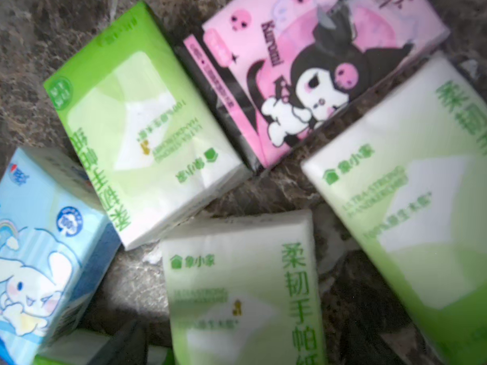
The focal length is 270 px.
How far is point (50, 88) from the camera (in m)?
0.106
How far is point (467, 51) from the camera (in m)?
0.103
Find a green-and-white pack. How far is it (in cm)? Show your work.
Pixel: (243, 297)
Endpoints: (170, 325), (320, 308)
Span in the image = √((320 - 170)² + (325 - 308)²) = 151 px
Physical span ≈ 5.1 cm
Depth = focal length · physical span / span in the image = 270 · 5.1 / 151 = 9.1 cm
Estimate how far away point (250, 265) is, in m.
0.088
